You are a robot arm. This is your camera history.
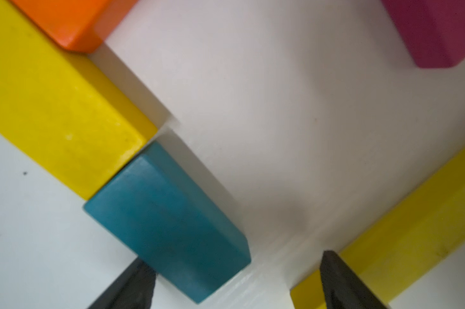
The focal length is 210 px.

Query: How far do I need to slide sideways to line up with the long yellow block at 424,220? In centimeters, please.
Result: right 8.6cm
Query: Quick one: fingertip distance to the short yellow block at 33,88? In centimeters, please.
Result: approximately 9.4cm
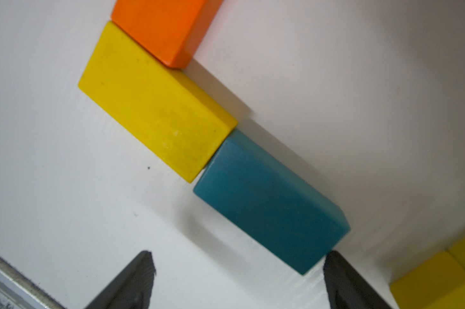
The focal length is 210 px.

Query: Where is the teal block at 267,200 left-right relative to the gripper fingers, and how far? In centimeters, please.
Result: right 1.3cm
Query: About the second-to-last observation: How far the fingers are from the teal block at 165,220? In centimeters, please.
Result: approximately 4.0cm
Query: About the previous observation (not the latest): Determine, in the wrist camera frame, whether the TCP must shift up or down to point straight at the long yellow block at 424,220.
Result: up
